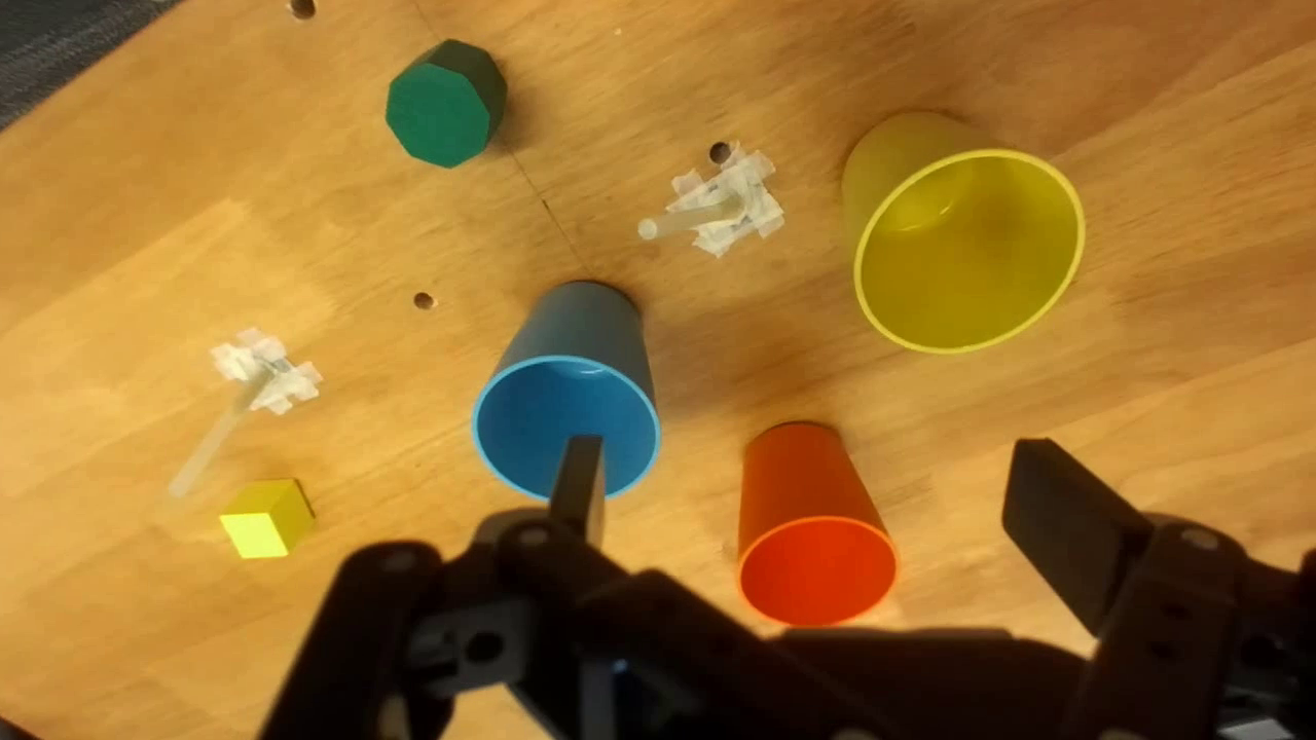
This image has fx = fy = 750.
Question: If a plate must go to the left of both the yellow cube at (267, 517) and the red-orange tumbler in the image, which one must it go beside, the red-orange tumbler or the yellow cube at (267, 517)?
Options: the yellow cube | the red-orange tumbler
Answer: the yellow cube

Question: Always grabbing the rightmost remaining item in view, which of the yellow cup or the green many-sided block at (449, 90) gets picked second?
Options: the yellow cup | the green many-sided block
Answer: the green many-sided block

Question: If a cursor that belongs on the yellow cup sat on the green many-sided block at (449, 90) instead, which way would it be off, right or left?
Options: left | right
Answer: left

Question: Suppose the yellow cube at (267, 517) slid a tiny bit right within the picture. Would its on-screen distance from the red-orange tumbler grow?
Options: no | yes
Answer: no

